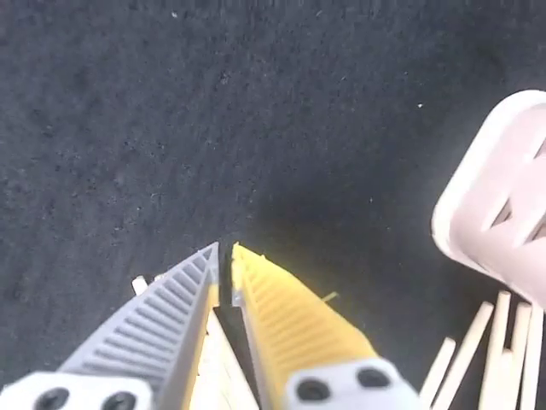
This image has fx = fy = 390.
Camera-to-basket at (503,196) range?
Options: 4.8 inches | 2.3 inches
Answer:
4.8 inches
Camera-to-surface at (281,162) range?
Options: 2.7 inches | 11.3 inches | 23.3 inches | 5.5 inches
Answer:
5.5 inches
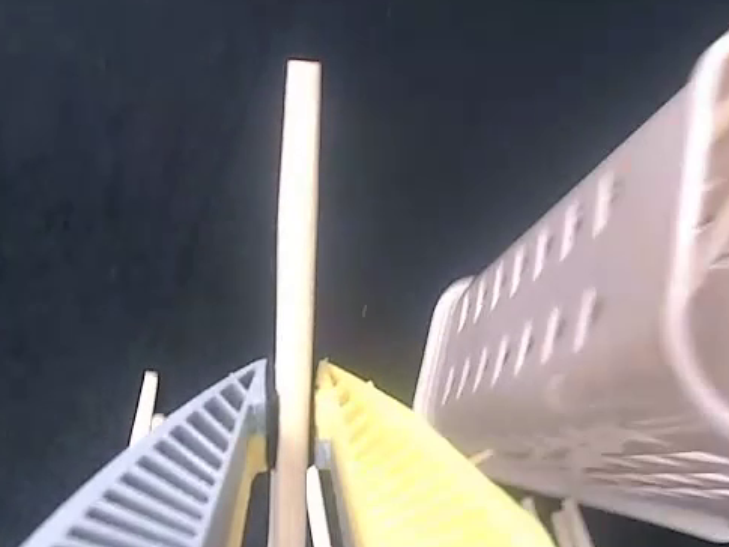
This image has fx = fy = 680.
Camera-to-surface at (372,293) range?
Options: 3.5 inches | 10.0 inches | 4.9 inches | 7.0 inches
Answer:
10.0 inches
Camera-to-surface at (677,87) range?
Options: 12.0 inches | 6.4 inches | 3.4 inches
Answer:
12.0 inches
